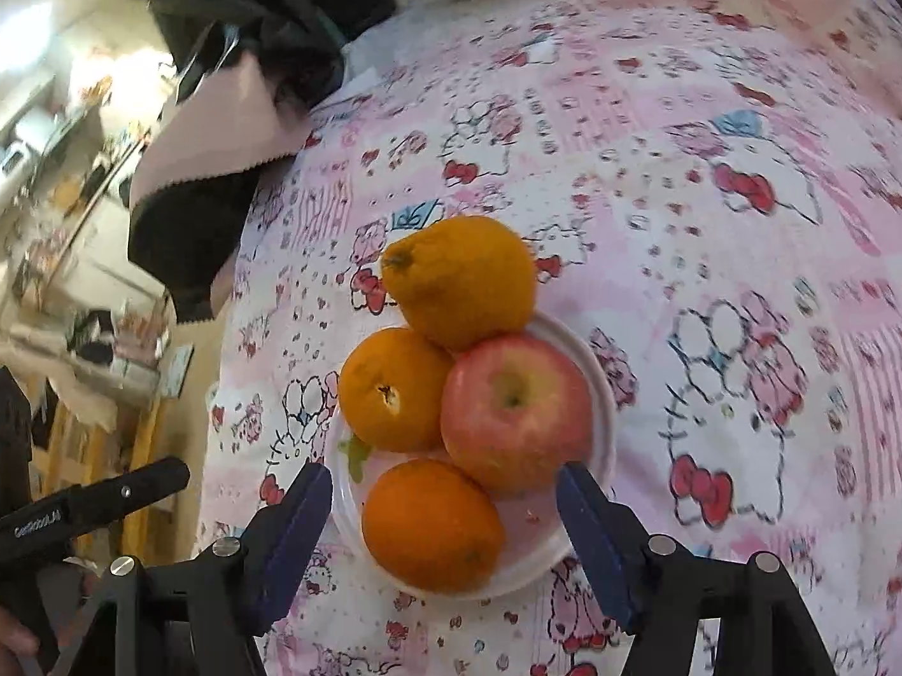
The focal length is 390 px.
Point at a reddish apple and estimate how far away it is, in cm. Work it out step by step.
Location: (517, 416)
Endpoints: (498, 337), (533, 490)
Size in the image = sqrt((533 - 498)^2 + (490 - 337)^2) = 157 px
True size ≈ 8.0 cm
Depth = focal length * true size / size in the image = 390 * 8.0 / 157 = 19.9 cm
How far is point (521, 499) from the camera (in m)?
0.23
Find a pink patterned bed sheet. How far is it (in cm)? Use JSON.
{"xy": [718, 140], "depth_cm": 22.3}
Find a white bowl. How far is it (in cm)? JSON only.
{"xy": [538, 542], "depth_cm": 19.8}
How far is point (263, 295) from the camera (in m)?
0.43
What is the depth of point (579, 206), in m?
0.28
